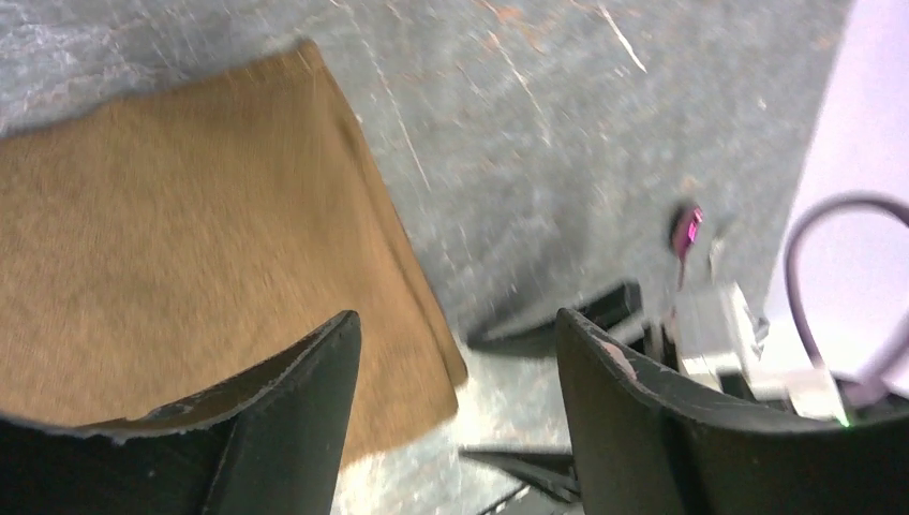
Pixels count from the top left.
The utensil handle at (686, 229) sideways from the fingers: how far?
right 21.7 cm
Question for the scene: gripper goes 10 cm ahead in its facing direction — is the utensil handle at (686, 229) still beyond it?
yes
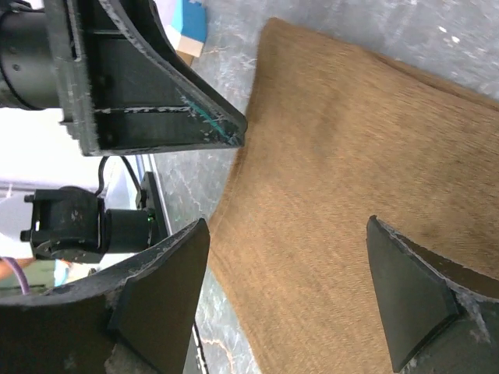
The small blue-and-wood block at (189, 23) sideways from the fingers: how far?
left 12.3 cm
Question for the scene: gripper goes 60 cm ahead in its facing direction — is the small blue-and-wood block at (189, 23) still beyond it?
no
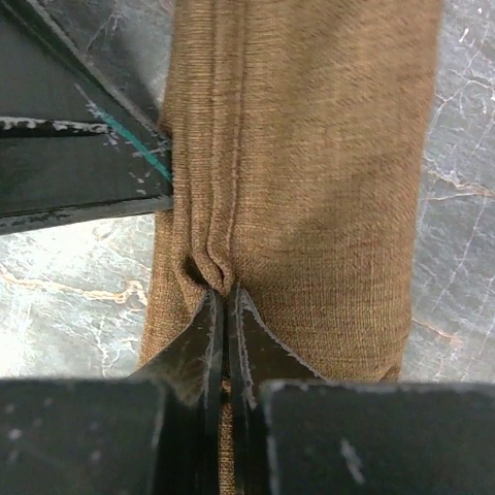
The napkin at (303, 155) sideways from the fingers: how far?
right 2.4 cm
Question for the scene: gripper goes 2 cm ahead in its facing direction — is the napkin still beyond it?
yes
